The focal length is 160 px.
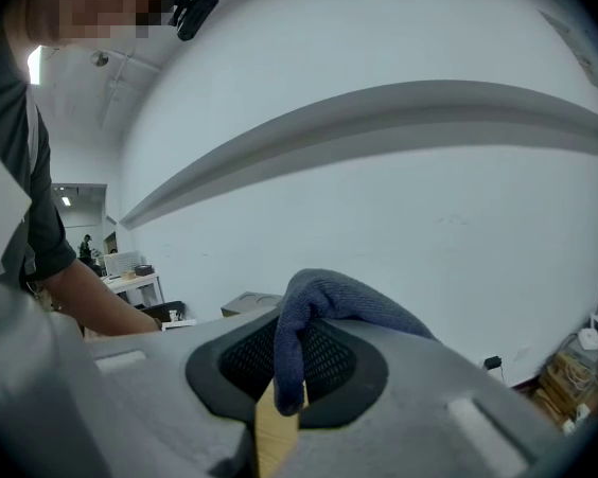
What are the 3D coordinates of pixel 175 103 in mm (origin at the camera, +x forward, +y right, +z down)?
(718, -858, -932)

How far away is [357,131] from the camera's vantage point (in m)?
0.50

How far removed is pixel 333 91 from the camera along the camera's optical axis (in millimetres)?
367

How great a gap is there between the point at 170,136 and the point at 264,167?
76.4cm

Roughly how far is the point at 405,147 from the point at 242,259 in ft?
2.83

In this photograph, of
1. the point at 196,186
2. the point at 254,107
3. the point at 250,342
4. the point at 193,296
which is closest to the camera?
the point at 250,342

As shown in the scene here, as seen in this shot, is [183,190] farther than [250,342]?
Yes

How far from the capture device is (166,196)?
1080mm

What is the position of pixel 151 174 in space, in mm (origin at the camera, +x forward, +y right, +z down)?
(903, -1134, -482)

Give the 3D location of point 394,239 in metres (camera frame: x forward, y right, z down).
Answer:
(0.516, 0.336, 0.003)

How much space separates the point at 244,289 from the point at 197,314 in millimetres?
673

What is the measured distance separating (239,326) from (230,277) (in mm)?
886

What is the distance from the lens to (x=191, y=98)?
63.7 cm

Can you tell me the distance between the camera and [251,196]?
0.72 metres

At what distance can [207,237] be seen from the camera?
0.90 m

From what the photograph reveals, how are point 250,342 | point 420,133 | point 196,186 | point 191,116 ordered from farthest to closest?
point 196,186 → point 191,116 → point 420,133 → point 250,342

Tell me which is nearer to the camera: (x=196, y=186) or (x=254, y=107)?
(x=254, y=107)

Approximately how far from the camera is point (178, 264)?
111.3 cm

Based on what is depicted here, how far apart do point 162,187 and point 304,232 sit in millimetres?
1030

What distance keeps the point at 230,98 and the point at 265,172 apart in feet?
1.25

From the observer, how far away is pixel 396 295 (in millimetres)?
537

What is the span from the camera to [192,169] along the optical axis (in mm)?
725

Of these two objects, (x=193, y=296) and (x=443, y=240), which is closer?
(x=443, y=240)
